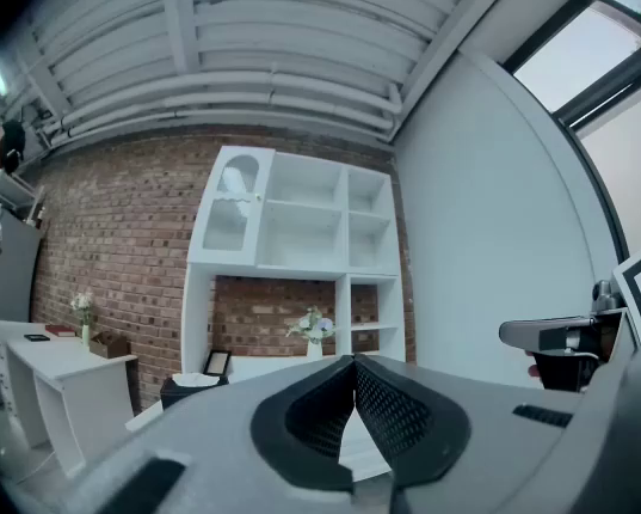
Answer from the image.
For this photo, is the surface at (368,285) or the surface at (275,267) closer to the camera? the surface at (275,267)
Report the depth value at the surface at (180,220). 40.5 inches
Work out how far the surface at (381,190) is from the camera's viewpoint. 42.6 inches
